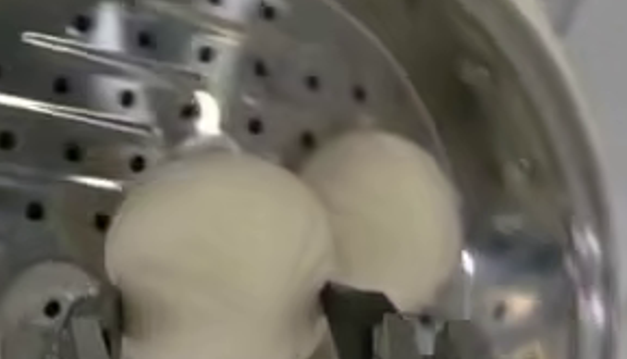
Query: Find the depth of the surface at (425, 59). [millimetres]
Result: about 312 millimetres
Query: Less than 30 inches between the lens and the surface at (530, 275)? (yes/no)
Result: yes
